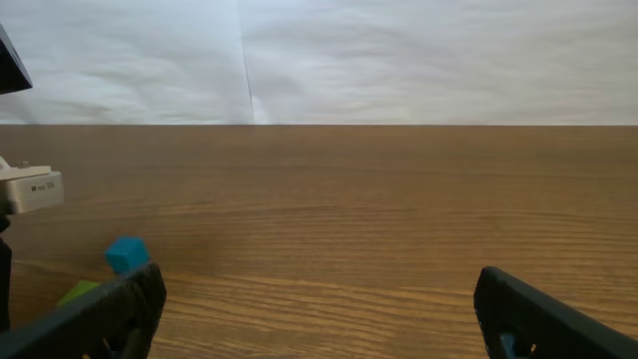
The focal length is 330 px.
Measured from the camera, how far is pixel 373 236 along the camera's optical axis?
0.369 meters

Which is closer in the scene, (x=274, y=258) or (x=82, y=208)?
(x=274, y=258)

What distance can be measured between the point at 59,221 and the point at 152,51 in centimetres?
35.2

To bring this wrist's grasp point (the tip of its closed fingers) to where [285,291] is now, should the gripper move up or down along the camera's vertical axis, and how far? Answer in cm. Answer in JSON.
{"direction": "down", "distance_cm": 7.3}

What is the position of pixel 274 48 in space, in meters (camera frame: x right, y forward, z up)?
(-0.076, 0.574, 0.238)

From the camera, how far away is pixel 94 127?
27.62 inches

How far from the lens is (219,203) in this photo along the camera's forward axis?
43.8cm

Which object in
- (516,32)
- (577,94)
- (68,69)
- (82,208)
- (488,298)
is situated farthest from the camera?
(68,69)

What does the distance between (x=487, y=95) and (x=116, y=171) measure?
25.28 inches

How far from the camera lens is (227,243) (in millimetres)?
373

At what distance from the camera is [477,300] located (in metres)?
0.098

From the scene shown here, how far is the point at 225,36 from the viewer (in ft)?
1.885

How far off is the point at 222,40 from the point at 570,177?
0.588 m

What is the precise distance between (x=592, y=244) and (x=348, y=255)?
0.256m

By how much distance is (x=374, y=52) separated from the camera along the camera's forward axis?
554mm

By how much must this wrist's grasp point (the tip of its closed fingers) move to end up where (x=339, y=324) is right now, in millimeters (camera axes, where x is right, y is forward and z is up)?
(18, 178, -90)

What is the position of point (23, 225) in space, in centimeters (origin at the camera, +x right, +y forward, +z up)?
(-38.3, 42.2, -5.6)

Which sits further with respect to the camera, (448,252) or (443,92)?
(443,92)

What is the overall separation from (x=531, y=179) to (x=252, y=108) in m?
0.488

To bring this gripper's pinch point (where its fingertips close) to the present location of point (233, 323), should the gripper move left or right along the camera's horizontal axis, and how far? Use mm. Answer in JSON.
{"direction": "left", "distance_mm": 73}

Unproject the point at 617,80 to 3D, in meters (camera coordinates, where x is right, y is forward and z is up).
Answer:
(0.484, 0.524, 0.166)

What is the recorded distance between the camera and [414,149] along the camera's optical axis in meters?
0.537

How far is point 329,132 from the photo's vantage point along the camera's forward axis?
2.007 ft

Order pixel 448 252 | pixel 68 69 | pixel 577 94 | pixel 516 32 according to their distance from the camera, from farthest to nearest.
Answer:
pixel 68 69 → pixel 577 94 → pixel 516 32 → pixel 448 252

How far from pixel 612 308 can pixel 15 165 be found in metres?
0.847

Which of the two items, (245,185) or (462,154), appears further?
(462,154)

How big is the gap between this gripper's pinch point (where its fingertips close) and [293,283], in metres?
0.230
